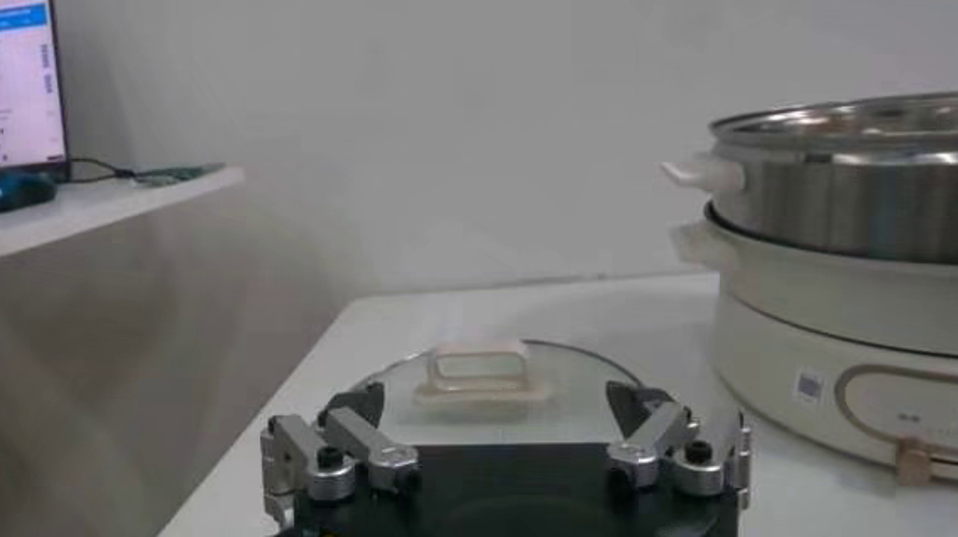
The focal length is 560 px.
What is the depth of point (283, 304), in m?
0.853
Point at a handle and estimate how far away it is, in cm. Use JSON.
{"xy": [708, 173], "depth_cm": 40.8}
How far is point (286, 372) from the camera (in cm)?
88.6
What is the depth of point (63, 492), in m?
1.010
